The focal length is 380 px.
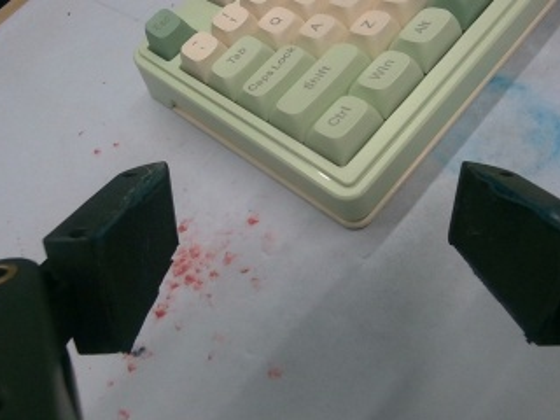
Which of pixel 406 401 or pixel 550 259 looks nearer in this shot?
pixel 550 259

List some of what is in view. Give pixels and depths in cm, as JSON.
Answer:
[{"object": "Ctrl key", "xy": [343, 123], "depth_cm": 12.4}]

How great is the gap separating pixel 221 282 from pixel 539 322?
0.341ft

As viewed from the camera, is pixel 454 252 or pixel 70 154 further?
pixel 70 154

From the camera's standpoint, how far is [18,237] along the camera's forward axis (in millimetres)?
196

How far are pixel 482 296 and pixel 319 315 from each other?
51mm

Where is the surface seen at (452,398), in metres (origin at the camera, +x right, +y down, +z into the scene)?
(0.048, 0.053, 0.104)

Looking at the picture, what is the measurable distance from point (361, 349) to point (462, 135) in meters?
0.09

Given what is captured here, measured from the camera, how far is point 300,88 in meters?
0.14

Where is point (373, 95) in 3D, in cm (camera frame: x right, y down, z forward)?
(3.2, -3.9, 12.8)

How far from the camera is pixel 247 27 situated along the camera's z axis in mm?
163

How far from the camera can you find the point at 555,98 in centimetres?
13.4

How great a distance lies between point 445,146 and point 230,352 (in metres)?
0.11

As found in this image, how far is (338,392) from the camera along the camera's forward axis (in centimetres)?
11.4

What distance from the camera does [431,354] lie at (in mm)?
111

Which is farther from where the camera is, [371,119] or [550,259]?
[371,119]

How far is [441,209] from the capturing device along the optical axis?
0.13 m

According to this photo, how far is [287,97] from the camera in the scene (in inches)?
5.40
